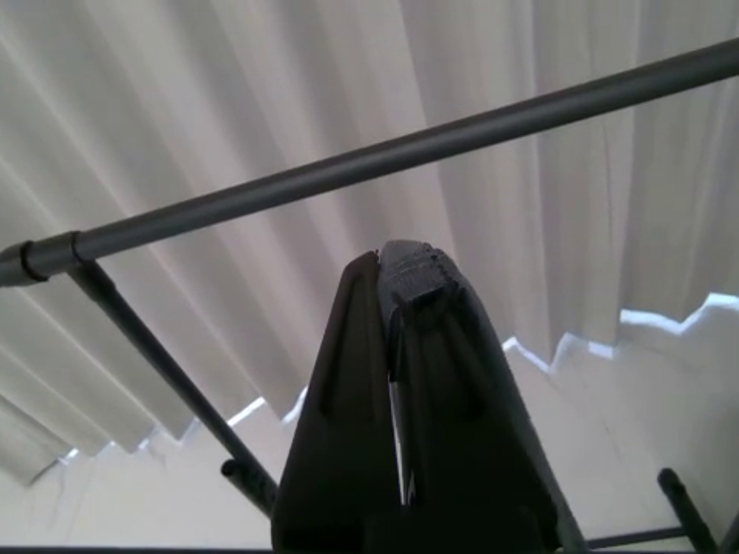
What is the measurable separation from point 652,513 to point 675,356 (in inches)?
17.78

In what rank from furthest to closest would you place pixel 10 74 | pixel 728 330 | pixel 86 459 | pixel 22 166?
1. pixel 86 459
2. pixel 728 330
3. pixel 22 166
4. pixel 10 74

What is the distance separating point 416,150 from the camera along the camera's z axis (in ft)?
1.073

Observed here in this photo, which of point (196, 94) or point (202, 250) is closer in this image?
point (196, 94)

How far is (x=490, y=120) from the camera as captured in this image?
32.3 centimetres

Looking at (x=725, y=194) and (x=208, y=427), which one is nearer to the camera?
(x=208, y=427)

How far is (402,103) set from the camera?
3.267ft

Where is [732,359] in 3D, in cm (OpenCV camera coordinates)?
(95.9, 21.9, 137.0)

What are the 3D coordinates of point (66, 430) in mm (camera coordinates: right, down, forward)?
(-1002, 509, 1579)

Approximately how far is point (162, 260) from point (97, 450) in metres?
0.889

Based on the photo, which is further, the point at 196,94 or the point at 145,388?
the point at 145,388

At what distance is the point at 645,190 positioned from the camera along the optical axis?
1.171 metres

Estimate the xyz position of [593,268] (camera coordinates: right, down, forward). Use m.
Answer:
(0.570, -0.021, 1.306)

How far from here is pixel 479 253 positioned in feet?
4.193

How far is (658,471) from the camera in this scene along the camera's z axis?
4.008 feet

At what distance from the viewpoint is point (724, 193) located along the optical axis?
46.95 inches

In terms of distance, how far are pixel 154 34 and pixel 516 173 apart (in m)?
0.770

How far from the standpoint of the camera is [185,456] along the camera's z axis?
157.4 cm

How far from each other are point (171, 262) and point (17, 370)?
2.084 feet

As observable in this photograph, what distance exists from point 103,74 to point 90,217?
1.130 ft

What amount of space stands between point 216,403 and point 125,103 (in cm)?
100.4

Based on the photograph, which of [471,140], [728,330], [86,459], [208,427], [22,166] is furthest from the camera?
[86,459]

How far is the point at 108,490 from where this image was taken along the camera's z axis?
155.5 centimetres
